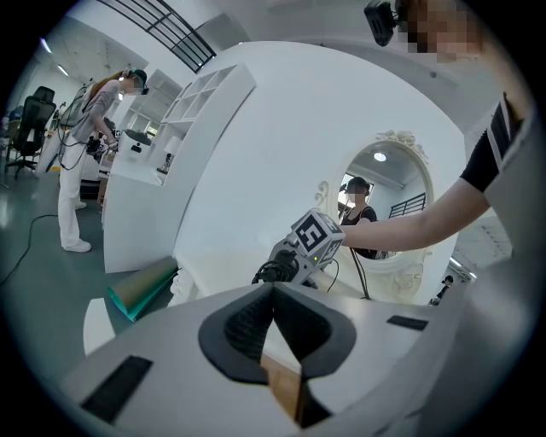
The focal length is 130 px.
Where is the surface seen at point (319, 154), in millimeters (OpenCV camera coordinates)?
(232, -307, 575)

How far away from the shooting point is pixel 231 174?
2.598ft

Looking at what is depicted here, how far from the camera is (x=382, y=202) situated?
0.479 m

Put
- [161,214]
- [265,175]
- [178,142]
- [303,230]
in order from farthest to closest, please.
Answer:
[178,142] → [161,214] → [265,175] → [303,230]

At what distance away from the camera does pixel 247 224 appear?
0.693 m

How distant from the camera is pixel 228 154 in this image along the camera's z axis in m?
0.837

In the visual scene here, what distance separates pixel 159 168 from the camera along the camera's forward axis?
102.3 centimetres

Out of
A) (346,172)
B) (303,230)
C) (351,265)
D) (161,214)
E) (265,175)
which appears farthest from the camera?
(161,214)

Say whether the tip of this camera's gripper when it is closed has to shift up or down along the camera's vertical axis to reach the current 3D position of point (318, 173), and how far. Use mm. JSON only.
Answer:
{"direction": "up", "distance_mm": 254}

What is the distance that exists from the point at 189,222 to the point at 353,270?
1.113 meters

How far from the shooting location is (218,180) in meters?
0.836

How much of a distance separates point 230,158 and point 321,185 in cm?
62.8

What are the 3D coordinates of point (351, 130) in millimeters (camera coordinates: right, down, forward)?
(402, -437, 517)

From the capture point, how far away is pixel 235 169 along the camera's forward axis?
0.786 m

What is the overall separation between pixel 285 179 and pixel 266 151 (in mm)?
228

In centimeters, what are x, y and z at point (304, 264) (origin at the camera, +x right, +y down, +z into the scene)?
(6.7, 9.8, 25.1)

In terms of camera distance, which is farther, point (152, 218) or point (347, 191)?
point (152, 218)

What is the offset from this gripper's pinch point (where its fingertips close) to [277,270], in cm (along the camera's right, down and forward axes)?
(0.5, 7.5, 18.0)

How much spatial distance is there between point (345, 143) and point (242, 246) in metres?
0.748

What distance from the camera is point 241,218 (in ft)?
2.344

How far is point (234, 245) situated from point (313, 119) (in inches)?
33.43

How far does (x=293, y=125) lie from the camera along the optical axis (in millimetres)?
652

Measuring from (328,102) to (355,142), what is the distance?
1.105 ft

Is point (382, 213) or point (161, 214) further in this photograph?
point (161, 214)

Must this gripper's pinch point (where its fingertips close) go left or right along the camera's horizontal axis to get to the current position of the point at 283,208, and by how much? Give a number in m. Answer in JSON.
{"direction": "right", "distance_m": 0.047}

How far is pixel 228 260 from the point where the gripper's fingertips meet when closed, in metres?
0.314

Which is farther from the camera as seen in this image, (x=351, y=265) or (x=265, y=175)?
(x=265, y=175)
